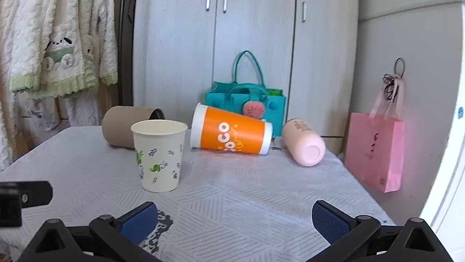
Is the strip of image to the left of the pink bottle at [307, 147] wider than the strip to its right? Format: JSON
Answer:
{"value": "yes"}
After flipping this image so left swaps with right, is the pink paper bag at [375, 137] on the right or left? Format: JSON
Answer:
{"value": "left"}
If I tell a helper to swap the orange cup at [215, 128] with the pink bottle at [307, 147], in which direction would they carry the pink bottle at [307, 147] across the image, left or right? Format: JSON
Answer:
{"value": "left"}
